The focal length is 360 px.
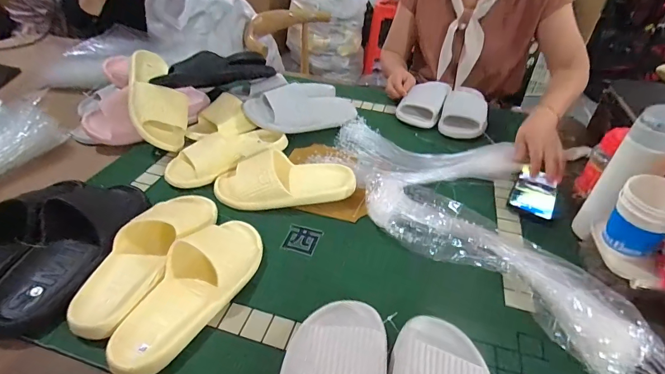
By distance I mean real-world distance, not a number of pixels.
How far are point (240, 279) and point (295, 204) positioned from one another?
187mm

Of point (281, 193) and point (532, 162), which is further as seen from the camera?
point (532, 162)

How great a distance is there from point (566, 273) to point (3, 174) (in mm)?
997

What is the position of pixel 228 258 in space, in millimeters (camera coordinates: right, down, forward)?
(-141, 97, 483)

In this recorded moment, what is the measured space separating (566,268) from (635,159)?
19.1 cm

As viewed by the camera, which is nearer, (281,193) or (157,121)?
(281,193)

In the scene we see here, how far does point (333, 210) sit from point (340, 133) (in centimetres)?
25.6

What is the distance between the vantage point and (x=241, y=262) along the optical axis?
1.608 ft

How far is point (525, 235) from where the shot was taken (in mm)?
637

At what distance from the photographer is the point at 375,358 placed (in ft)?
1.207

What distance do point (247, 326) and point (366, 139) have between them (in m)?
0.491

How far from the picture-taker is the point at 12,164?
0.717 m

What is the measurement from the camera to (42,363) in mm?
422

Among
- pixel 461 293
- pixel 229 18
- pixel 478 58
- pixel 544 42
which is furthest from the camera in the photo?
pixel 229 18

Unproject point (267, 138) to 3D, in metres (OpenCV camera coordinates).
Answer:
(-0.146, -0.109, 0.796)

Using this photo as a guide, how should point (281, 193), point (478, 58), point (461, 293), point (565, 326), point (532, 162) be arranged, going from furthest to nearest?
point (478, 58) → point (532, 162) → point (281, 193) → point (461, 293) → point (565, 326)

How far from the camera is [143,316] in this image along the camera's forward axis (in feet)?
1.428

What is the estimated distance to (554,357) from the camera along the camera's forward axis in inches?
16.88

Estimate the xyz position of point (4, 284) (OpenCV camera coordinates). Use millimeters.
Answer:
(-426, 127, 463)

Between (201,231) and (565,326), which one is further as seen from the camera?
(201,231)

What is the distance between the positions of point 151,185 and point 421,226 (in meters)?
0.506

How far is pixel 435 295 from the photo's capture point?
50.5 cm

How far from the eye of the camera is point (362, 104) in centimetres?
97.3
